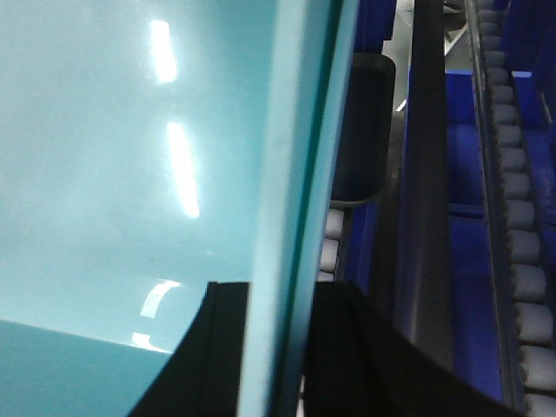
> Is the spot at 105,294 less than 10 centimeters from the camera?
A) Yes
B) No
B
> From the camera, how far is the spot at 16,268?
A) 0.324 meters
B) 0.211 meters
B
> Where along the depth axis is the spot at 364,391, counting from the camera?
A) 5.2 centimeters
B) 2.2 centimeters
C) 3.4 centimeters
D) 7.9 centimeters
D
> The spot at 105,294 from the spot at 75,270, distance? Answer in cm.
1.8 centimeters.
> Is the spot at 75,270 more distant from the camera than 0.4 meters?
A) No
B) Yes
A
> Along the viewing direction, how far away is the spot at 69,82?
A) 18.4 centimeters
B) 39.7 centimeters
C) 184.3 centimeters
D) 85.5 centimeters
A
